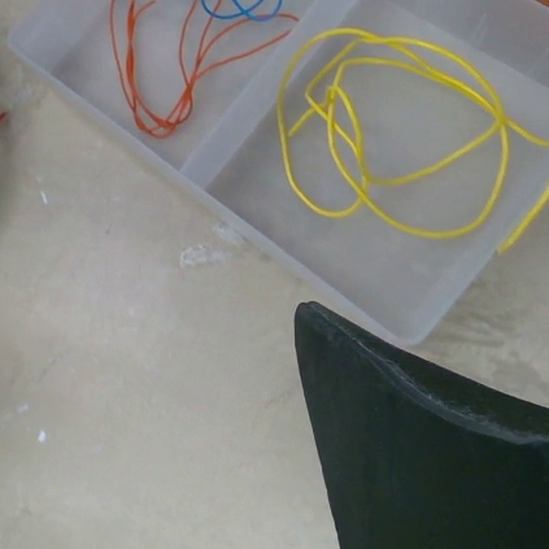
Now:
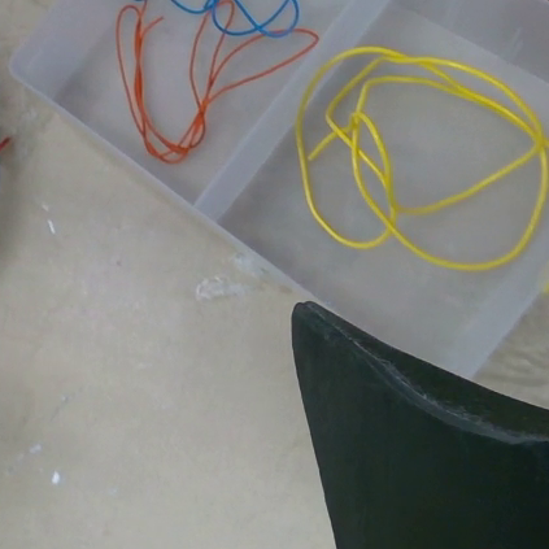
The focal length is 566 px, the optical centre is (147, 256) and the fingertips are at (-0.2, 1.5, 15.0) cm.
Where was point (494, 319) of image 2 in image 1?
[456, 284]
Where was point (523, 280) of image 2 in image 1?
[484, 248]
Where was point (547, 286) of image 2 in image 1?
[500, 251]
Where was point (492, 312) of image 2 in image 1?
[455, 277]
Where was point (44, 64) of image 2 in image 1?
[42, 41]
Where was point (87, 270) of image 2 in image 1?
[77, 238]
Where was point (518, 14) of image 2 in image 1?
[483, 2]
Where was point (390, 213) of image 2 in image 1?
[363, 184]
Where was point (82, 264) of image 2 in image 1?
[72, 232]
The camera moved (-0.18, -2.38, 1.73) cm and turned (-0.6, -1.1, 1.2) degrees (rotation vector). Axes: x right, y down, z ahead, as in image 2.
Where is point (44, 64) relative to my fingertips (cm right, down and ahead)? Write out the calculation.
Match in image 1: (42, 41)
Lens distortion: small
With the camera's turn undone = (42, 41) rotated by (0.6, 1.1, -1.2) degrees = (48, 37)
Disparity in y = 37 − 64 = -27 px
Pixels from centre = 37 − 256 = -219 px
Depth = (focal length × move down − pixels from centre × move ahead) / disparity = (566 × (-2.38) − (-219) × 1.73) / (-27) = (-1347.08 − (-378.87)) / (-27) = -968.21 / (-27) = 35.9 cm
Right of the camera = (x − centre x) × depth / focal length = (44 − 147) × 35.9 / 566 = -6.5 cm
Down from the camera = (y − centre y) × depth / focal length = (64 − 256) × 35.9 / 566 = -12.2 cm
From the fingertips = (right, down, depth) − fingertips = (-6.5, -12.2, 35.9) − (-0.2, 1.5, 15.0) = (-6.3, -13.7, 20.9) cm
Between the fingers? no
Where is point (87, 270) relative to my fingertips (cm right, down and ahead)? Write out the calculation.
Match in image 1: (77, 238)
Lens distortion: small
With the camera's turn undone = (77, 238) rotated by (0.6, 1.1, -1.2) degrees = (88, 233)
Disparity in y = 233 − 270 = -37 px
Pixels from centre = 233 − 256 = -23 px
Depth = (focal length × move down − pixels from centre × move ahead) / disparity = (566 × (-2.38) − (-23) × 1.73) / (-37) = (-1347.08 − (-39.79)) / (-37) = -1307.29 / (-37) = 35.3 cm
Right of the camera = (x − centre x) × depth / focal length = (87 − 147) × 35.3 / 566 = -3.7 cm
Down from the camera = (y − centre y) × depth / focal length = (270 − 256) × 35.3 / 566 = 0.9 cm
From the fingertips = (right, down, depth) − fingertips = (-3.7, 0.9, 35.3) − (-0.2, 1.5, 15.0) = (-3.5, -0.6, 20.3) cm
Between the fingers? no
